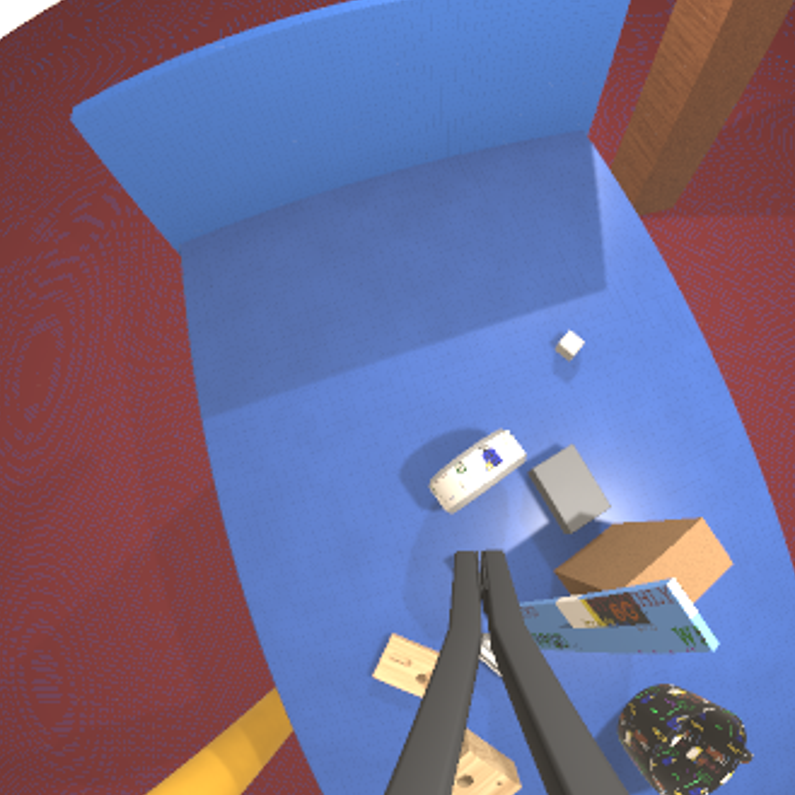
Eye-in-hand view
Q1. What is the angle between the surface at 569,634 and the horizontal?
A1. 71°

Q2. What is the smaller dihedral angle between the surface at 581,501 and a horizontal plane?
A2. 0°

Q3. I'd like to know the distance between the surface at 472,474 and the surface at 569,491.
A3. 106 mm

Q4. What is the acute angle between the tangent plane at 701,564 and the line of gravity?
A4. 90°

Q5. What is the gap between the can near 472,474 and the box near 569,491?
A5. 11 mm

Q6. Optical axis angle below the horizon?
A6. 74°

